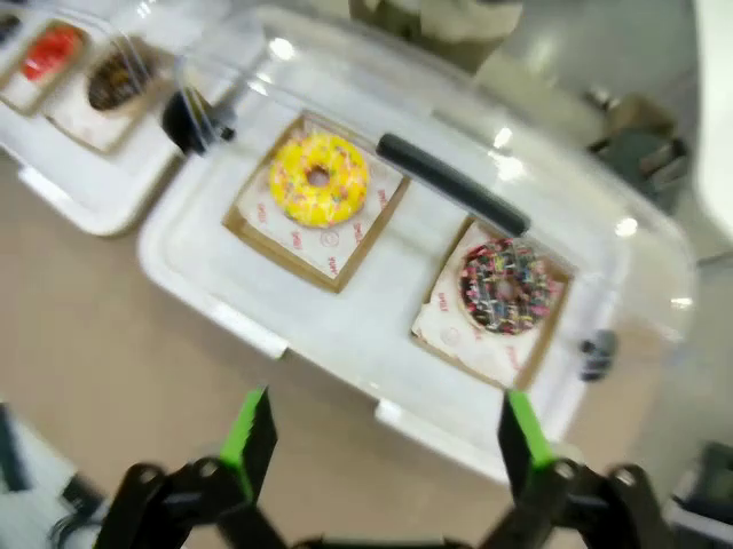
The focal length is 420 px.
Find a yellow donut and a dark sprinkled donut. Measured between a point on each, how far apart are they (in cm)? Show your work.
Yellow donut: pixel (326, 203), depth ~ 37.4 cm
Dark sprinkled donut: pixel (502, 280), depth ~ 37.4 cm
Offset in the image plane ~ 17.7 cm
Depth offset = 37.4 - 37.4 = 0.0 cm
Straight-line distance = sqrt(offset in the image plane**2 + depth offset**2) = sqrt(17.7**2 + 0.0**2) = 17.7 cm
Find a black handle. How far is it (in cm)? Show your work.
Position in the image: (447, 180)
Opposite edges: (381, 139), (526, 229)
Size in pixels = sqrt((526 - 381)**2 + (229 - 139)**2) = 171 px
Physical size ~ 9.2 cm
Distance = focal length * physical size / size in pixels = 420 * 9.2 / 171 = 22.6 cm
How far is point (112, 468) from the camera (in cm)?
34.7
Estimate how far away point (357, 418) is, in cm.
38.3
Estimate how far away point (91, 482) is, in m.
0.34
